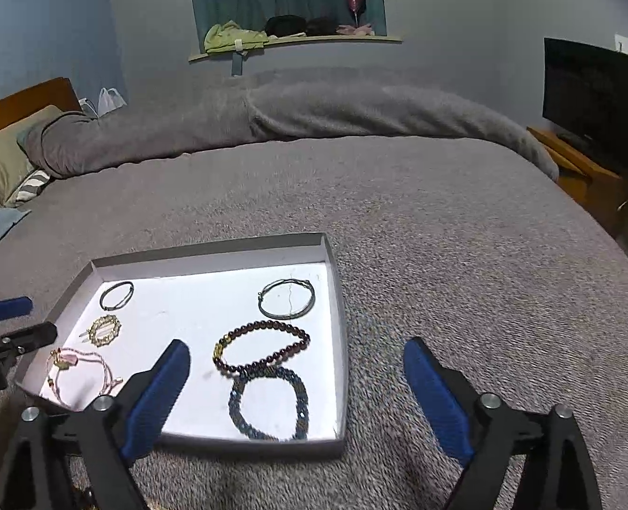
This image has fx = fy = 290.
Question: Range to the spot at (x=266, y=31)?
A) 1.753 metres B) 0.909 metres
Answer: A)

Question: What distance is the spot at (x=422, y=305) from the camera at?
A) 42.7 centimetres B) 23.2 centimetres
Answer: B)

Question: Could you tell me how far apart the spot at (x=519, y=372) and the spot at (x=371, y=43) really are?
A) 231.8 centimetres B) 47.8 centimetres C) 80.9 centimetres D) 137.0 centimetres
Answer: A)

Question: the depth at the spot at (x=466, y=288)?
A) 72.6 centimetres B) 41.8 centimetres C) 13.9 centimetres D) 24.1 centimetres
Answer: D)

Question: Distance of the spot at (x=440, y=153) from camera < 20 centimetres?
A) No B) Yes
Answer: A)

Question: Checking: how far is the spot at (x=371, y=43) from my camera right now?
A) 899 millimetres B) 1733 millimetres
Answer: B)

